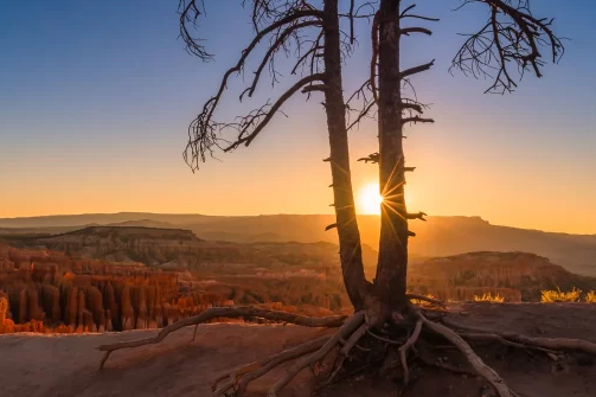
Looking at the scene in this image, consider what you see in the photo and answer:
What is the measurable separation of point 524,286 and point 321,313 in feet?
90.1

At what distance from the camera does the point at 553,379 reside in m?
4.53

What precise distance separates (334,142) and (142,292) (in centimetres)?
1151

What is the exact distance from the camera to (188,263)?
1854 inches

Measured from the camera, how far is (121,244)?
1959 inches

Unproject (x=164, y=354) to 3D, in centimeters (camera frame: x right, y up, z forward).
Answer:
(-160, -187, 642)

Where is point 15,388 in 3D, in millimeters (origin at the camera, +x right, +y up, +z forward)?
(-3262, -2194, 6186)

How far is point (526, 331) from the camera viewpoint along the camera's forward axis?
18.7ft

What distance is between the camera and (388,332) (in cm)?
520

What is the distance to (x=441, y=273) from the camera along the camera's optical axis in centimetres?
4043

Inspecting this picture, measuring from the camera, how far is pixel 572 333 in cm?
564

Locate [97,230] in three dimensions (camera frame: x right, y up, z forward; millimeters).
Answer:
(-20111, -3220, 54195)

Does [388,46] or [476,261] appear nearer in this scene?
[388,46]

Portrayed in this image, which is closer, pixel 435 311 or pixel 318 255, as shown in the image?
pixel 435 311

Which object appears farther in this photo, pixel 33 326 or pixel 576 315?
pixel 33 326

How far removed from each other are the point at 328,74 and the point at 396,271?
2182 millimetres

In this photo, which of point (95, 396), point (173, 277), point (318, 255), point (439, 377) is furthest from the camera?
point (318, 255)

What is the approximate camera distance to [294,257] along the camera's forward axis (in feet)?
179

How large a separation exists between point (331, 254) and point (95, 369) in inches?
2230

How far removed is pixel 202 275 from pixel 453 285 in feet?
53.9

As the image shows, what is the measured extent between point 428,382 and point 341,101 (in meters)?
2.93

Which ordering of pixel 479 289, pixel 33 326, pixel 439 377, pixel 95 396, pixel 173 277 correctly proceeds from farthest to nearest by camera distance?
pixel 479 289 → pixel 173 277 → pixel 33 326 → pixel 95 396 → pixel 439 377

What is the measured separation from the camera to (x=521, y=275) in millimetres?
36720
